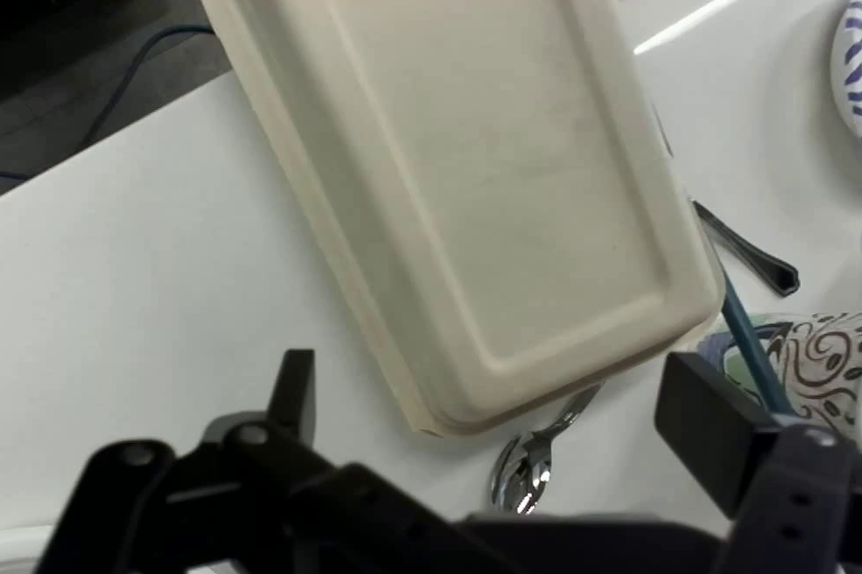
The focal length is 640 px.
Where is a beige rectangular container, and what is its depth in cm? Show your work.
Pixel: (500, 192)
Opposite edges: (311, 224), (639, 83)
Size in pixels = √((639 − 311)² + (224 − 83)²) = 357 px
Physical size ≈ 13.5 cm
Distance from the camera = focal length × physical size ÷ size in pixels = 640 × 13.5 ÷ 357 = 24.2 cm
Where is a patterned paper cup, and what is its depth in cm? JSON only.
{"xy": [831, 368], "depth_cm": 28.8}
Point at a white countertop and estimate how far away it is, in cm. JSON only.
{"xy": [133, 279], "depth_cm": 29.0}
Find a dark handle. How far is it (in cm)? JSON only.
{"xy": [749, 249], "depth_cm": 38.3}
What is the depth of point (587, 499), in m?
0.370
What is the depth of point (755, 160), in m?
0.381
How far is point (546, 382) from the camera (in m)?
0.249
